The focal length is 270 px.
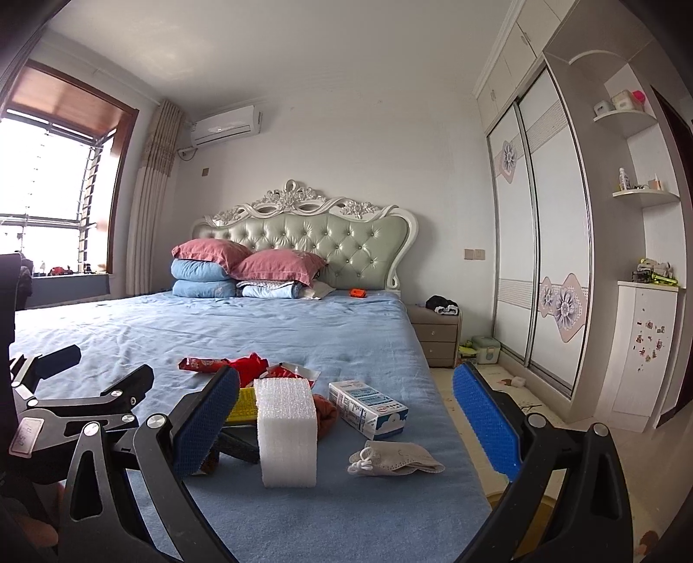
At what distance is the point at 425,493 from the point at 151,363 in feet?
1.849

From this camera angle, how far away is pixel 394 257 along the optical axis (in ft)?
6.837

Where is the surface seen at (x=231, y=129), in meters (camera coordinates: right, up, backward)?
(-1.172, 1.671, -2.203)

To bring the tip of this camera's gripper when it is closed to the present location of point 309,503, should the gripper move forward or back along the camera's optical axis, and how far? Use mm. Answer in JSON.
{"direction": "forward", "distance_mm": 42}

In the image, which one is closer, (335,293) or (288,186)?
(335,293)

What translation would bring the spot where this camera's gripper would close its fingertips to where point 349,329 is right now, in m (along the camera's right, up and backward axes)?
(0.013, -0.089, -0.734)

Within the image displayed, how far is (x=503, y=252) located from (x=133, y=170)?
345.9 cm

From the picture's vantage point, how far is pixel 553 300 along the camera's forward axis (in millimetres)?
1235

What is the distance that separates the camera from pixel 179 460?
5.5 cm

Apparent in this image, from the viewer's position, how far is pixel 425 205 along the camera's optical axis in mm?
2113

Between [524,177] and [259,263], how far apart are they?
200.2 cm

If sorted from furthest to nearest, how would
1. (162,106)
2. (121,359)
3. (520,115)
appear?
(162,106)
(520,115)
(121,359)

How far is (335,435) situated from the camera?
0.291 meters

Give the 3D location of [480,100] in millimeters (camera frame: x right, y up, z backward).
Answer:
(1321, 1852, -1837)

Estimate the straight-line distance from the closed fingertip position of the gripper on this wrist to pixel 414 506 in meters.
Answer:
0.162

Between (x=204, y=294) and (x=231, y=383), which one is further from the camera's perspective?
(x=204, y=294)

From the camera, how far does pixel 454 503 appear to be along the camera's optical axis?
0.537 ft

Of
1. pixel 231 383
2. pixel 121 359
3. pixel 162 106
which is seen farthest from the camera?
pixel 162 106

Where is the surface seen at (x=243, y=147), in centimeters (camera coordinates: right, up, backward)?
(-104.4, 147.3, -230.7)

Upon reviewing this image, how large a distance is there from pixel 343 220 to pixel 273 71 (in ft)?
5.526

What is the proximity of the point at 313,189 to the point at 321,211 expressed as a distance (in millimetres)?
254

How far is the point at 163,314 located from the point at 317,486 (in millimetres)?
1130

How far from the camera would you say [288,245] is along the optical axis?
2.201 metres

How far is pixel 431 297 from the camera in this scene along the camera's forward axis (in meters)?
2.158

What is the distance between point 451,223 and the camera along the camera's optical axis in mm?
2093

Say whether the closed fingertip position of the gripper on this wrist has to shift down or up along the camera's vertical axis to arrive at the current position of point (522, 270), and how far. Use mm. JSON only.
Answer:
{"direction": "up", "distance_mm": 185}

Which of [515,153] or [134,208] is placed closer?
[515,153]
